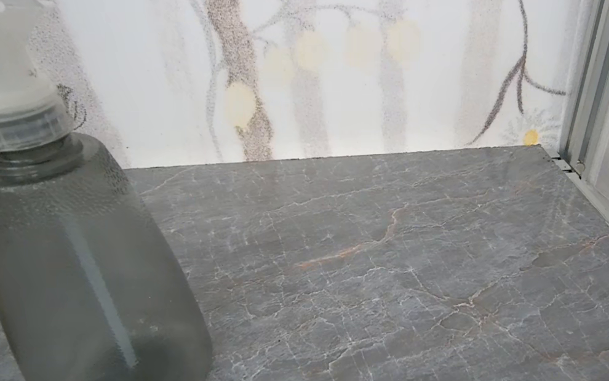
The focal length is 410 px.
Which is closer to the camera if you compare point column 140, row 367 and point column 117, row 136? Point column 140, row 367.
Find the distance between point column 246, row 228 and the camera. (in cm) Around 38.5 cm.
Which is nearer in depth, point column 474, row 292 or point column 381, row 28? Point column 474, row 292.
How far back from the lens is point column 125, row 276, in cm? Around 20.6 cm.
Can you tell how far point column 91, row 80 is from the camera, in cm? Around 48.9 cm.
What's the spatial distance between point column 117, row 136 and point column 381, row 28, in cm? Around 30.5 cm.
